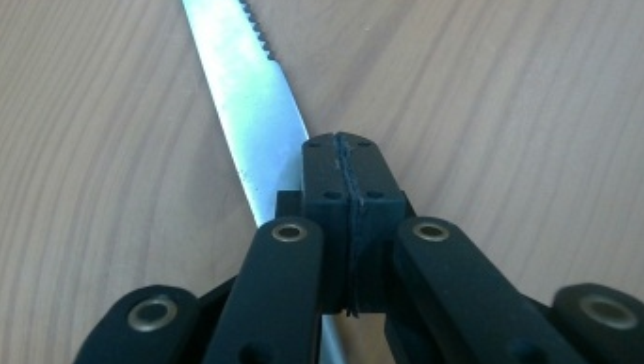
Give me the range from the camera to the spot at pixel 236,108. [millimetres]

112 millimetres

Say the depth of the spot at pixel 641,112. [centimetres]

10.8 centimetres

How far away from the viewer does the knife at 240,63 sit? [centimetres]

11.4 centimetres

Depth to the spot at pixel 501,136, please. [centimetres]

11.0 centimetres

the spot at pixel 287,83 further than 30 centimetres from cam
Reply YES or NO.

NO

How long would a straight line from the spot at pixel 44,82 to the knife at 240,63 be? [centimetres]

6.0 centimetres

